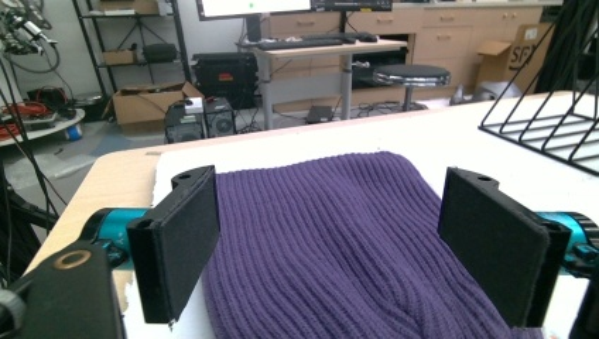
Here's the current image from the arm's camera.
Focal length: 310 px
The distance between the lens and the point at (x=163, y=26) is 2.853 m.
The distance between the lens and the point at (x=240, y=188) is 0.285 m.
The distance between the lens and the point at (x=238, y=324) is 0.164 m.
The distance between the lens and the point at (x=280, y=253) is 0.210 m.
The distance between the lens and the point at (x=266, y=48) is 1.502 m.
